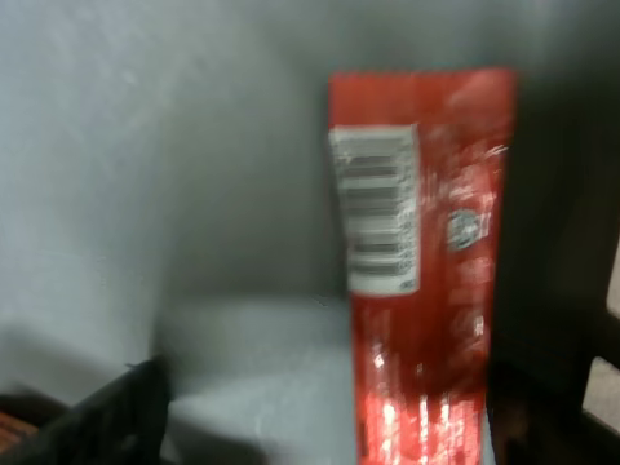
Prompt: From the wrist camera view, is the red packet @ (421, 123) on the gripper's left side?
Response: no

